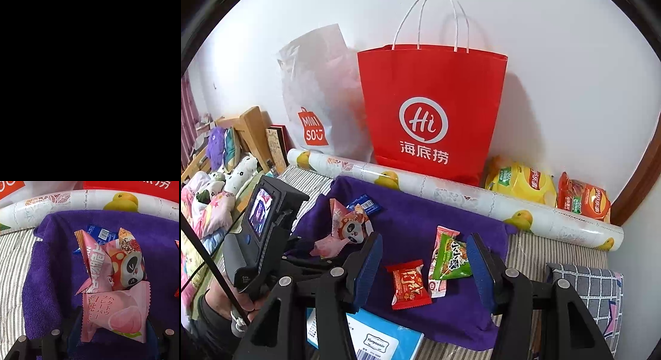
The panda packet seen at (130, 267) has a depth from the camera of 109 mm.
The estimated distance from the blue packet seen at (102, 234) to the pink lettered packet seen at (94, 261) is 77 mm.
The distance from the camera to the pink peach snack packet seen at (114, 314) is 90 mm.
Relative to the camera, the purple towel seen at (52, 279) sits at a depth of 125 mm.
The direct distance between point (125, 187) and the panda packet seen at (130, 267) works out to 172 mm.
